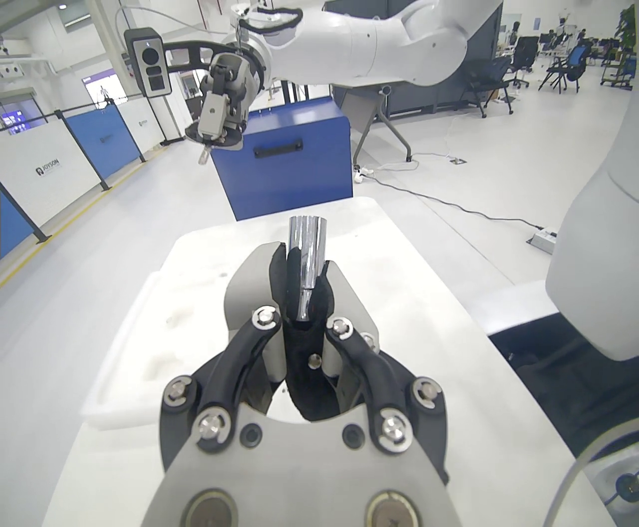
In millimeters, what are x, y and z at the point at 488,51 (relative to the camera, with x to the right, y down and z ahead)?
(2614, -3082, 3078)

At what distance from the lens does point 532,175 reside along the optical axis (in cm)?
185.8

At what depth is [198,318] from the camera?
0.399 metres

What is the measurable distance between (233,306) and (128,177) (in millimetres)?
5126

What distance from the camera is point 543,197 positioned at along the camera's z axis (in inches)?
63.68

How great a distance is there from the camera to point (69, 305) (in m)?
1.537

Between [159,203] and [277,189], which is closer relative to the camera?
[277,189]

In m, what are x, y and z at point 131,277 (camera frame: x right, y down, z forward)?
(-1.245, 0.070, 1.663)

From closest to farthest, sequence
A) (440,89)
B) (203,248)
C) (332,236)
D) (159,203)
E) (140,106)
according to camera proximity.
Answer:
(332,236) → (203,248) → (159,203) → (440,89) → (140,106)

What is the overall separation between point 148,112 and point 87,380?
5.924m

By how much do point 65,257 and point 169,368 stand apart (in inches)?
108.47

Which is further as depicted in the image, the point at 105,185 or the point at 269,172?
the point at 105,185

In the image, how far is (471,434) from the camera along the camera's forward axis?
24.2cm

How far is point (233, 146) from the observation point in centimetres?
25.5

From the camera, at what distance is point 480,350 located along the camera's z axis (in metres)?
0.310

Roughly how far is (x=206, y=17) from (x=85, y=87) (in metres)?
3.147

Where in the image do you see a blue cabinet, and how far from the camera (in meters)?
(285, 159), 0.693 meters

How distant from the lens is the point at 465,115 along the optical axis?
11.326ft
